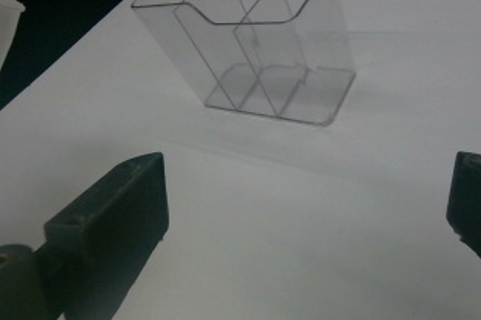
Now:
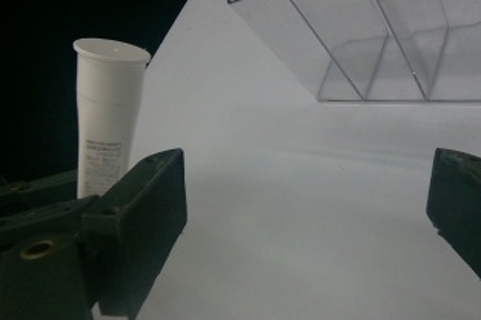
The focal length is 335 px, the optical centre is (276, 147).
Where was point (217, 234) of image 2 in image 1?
hidden
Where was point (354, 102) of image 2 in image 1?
[228, 110]
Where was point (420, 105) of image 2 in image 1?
[272, 120]
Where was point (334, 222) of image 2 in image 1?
[189, 201]
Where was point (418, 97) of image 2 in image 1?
[272, 114]
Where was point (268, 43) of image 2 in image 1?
[163, 48]
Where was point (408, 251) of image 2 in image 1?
[234, 225]
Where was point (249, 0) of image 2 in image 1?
[147, 9]
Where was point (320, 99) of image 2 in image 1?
[205, 104]
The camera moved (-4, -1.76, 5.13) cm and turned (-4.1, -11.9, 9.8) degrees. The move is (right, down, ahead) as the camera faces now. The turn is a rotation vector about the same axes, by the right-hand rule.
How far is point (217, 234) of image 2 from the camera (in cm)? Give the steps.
Match in image 1: hidden, so can't triangulate
Depth ~ 25.2 cm
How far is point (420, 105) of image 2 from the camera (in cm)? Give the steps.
Match in image 1: (272, 120)
Lens distortion: small
Without the rotation = (272, 120) rotated by (4.1, 11.9, -9.8) degrees = (336, 90)
Parallax in x = 336 - 420 = -84 px
Pixels from centre = 336 - 276 = 60 px
Depth = (focal length * move right - pixels from centre * move ahead) / parallax = (335 * (-4) - 60 * 5.13) / (-84) = (-1340 - 307.8) / (-84) = -1647.8 / (-84) = 19.6 cm
